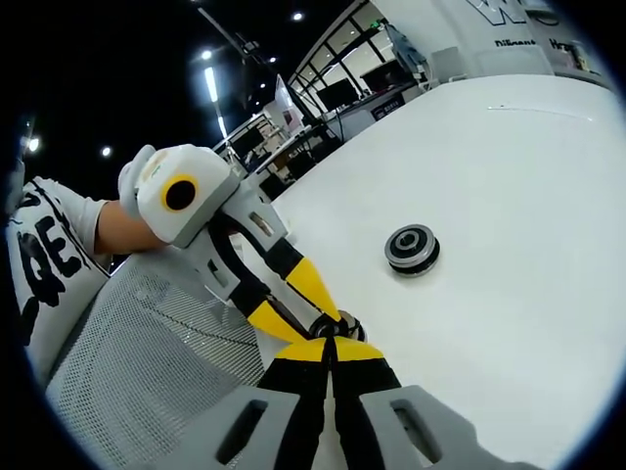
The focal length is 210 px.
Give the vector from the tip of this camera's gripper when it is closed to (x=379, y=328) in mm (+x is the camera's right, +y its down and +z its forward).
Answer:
(35, 0, 7)

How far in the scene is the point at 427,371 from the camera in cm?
9.0

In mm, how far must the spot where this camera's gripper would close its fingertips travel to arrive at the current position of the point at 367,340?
28

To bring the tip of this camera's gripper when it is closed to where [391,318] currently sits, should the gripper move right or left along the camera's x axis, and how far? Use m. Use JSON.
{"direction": "right", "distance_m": 0.044}

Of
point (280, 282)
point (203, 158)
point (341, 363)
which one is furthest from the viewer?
point (280, 282)

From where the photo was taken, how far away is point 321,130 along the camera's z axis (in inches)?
30.73

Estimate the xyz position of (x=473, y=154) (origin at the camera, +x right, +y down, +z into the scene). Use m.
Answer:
(0.197, -0.113, 0.201)

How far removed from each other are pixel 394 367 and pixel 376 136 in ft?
1.837

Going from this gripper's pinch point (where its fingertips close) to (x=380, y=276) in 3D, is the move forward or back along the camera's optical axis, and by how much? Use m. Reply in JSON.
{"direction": "forward", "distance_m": 0.043}

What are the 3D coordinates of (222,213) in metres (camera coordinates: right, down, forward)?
(-0.075, -0.020, 0.141)

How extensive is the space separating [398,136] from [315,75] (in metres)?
4.561

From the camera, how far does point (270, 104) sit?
12.921ft

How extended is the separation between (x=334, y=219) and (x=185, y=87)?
3.574 m

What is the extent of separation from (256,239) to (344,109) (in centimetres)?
265.1

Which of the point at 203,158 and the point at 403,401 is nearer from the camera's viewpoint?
the point at 403,401

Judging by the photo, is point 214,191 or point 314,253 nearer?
point 214,191

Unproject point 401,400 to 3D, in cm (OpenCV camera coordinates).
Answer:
(2.5, 5.0, 4.7)

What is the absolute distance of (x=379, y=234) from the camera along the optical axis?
0.210 m

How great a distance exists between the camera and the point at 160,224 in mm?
92

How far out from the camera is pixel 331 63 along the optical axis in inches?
118.57

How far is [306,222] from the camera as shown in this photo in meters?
0.344

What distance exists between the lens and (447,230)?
15.5 cm

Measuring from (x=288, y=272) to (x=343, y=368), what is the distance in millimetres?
78

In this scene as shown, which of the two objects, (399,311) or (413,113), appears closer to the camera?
(399,311)

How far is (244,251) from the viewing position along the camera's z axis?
17.45 inches

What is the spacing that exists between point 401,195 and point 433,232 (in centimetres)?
8.7

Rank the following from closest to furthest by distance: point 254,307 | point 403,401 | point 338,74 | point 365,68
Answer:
point 403,401 → point 254,307 → point 365,68 → point 338,74
